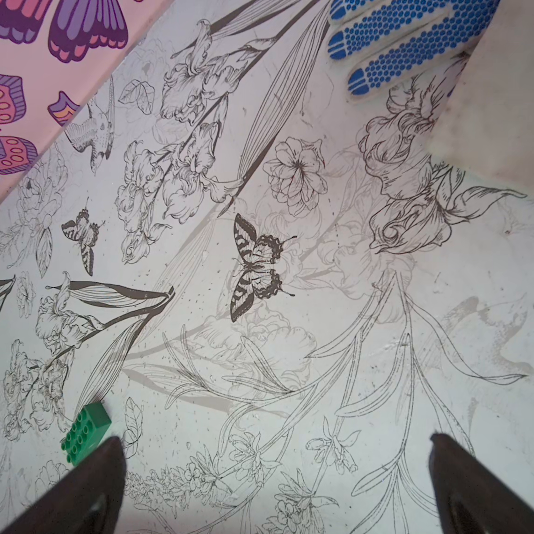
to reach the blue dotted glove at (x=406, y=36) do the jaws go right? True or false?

True

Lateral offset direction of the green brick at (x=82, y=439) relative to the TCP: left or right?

Left

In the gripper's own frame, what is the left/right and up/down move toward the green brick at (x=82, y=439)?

Left: 8.6 in; down: 8.8 in

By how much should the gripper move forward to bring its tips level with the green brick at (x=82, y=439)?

6.9 in

